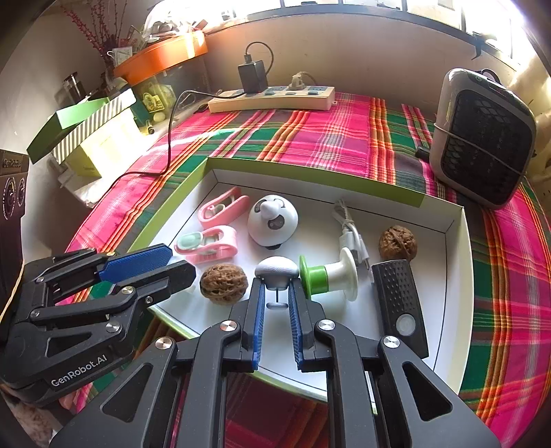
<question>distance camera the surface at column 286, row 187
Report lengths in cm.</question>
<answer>roughly 18.6 cm</answer>
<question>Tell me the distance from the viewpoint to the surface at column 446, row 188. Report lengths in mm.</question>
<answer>roughly 169 mm</answer>
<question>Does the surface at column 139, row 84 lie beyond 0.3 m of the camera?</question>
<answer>yes</answer>
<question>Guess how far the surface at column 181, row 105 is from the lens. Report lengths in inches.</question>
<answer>roughly 17.7 in</answer>
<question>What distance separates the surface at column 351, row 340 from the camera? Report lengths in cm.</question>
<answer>roughly 6.8 cm</answer>
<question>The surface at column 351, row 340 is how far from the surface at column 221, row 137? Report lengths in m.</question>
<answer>roughly 0.314 m</answer>
